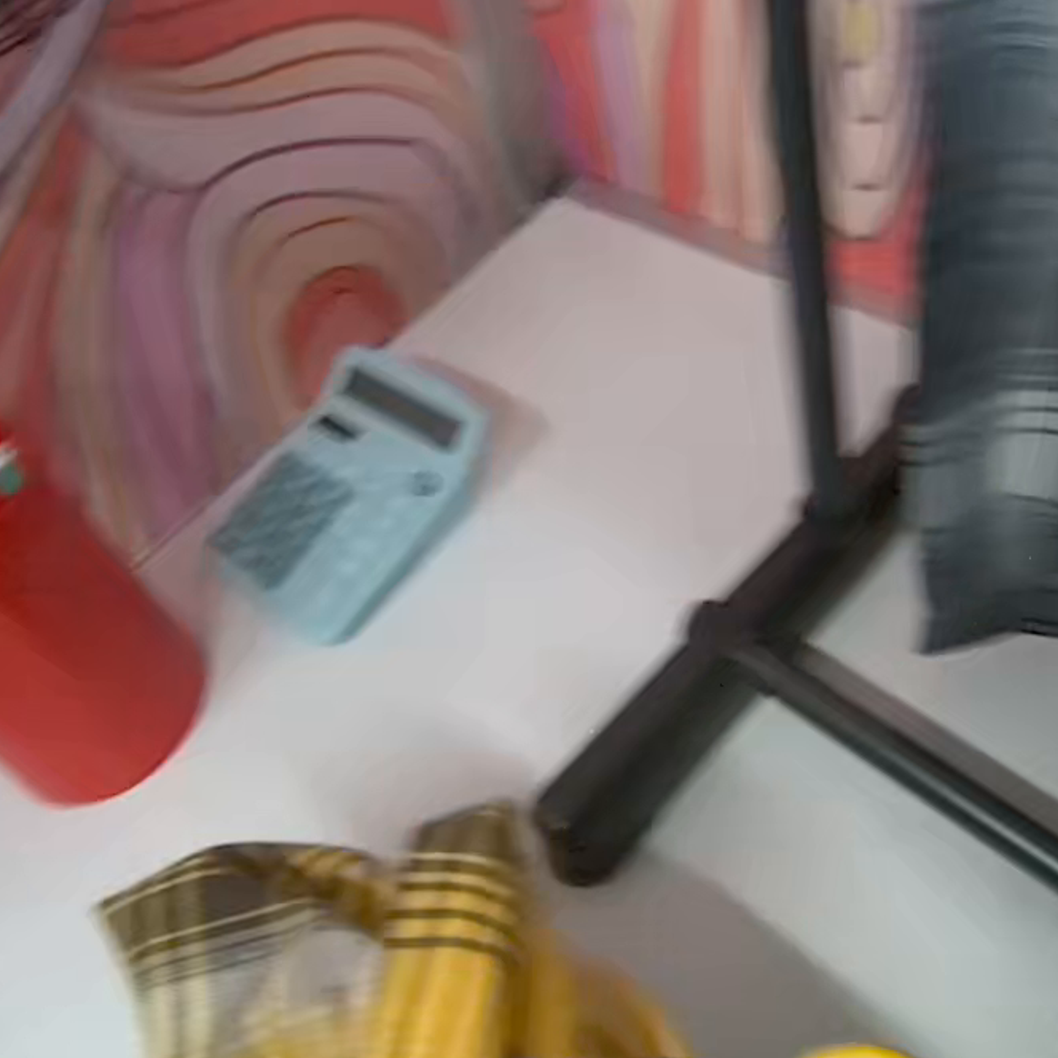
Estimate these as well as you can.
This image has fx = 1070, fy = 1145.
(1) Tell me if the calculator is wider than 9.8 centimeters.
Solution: Yep
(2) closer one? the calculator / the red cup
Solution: The red cup
